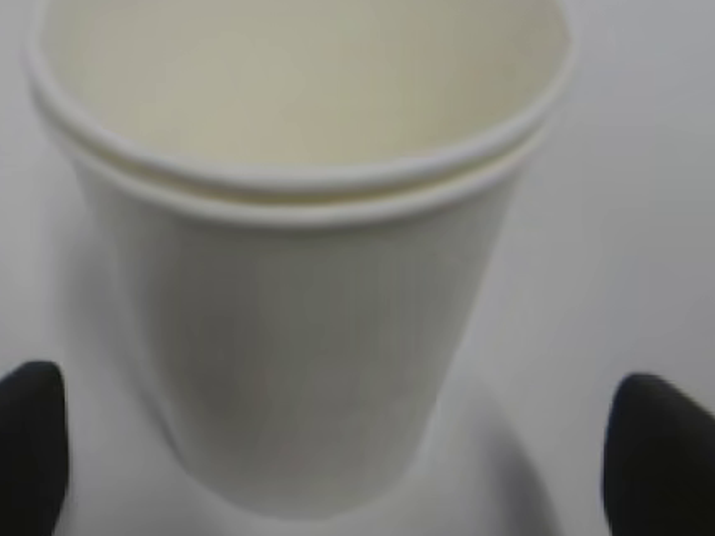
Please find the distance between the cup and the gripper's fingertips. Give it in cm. 6.1
